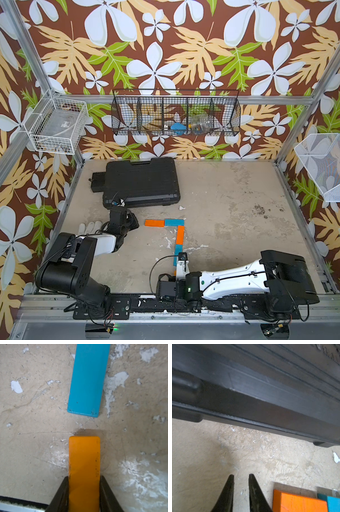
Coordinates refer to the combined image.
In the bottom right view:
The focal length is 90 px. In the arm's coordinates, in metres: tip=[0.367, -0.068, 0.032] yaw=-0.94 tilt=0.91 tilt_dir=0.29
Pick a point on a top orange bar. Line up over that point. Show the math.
Top orange bar: at (299, 502)
Going straight down, the gripper lands at: (235, 477)
Gap right in the picture: about 0.086 m
Gap up in the picture: about -0.030 m
Picture right, in the arm's axes = (cos(yaw), sin(yaw)) = (cos(-0.94), sin(-0.94)) = (0.590, -0.808)
Picture up, in the arm's axes = (-sin(yaw), cos(yaw)) = (0.808, 0.590)
Move = gap right * picture right + gap up * picture up = 0.086 * (0.590, -0.808) + (-0.030) * (0.808, 0.590) = (0.026, -0.087) m
Target = tip + move = (0.367, -0.068) + (0.026, -0.087) = (0.393, -0.155) m
Length of the move = sqrt(0.026^2 + (-0.087)^2) = 0.091 m
Lined up already (within 0.02 m)? 0.091 >= 0.02, so no
